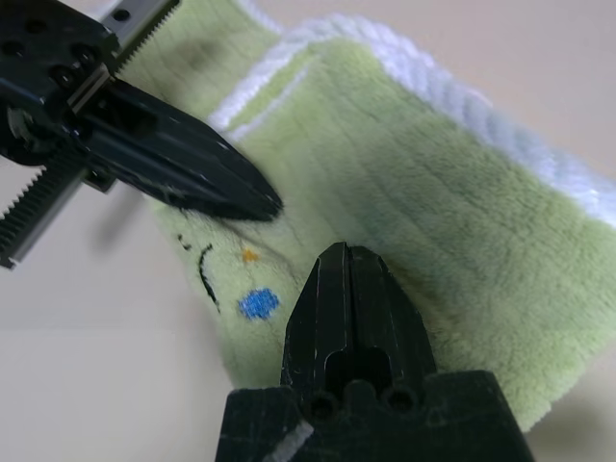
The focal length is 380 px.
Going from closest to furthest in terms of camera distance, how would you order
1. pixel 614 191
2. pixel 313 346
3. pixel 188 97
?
pixel 313 346 → pixel 614 191 → pixel 188 97

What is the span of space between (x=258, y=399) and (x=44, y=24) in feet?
0.446

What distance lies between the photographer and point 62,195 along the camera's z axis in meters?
0.130

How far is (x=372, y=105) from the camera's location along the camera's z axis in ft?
0.510

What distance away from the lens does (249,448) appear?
0.187ft

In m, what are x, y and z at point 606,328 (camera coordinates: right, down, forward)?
(0.081, 0.026, 0.100)

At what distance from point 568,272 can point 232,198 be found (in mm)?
112

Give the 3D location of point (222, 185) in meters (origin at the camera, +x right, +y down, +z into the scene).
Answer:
(-0.030, -0.017, 0.142)

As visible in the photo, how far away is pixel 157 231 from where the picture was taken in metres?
0.165

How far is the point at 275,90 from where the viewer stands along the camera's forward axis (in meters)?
0.172

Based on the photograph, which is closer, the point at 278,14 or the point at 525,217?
the point at 525,217

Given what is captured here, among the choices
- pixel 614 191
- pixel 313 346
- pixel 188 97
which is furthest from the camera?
pixel 188 97

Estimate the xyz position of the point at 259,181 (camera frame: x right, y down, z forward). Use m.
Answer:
(-0.016, -0.019, 0.144)

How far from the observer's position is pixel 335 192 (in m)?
0.142

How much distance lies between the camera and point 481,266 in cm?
11.9

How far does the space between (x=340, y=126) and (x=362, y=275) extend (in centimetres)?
7.3

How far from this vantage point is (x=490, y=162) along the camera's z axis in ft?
0.442

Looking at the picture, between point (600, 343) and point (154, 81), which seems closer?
point (600, 343)

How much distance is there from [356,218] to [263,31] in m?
0.125

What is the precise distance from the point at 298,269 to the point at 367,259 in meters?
0.031

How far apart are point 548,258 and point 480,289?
0.022 m

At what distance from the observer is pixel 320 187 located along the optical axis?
14.5 centimetres

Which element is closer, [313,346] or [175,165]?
[313,346]
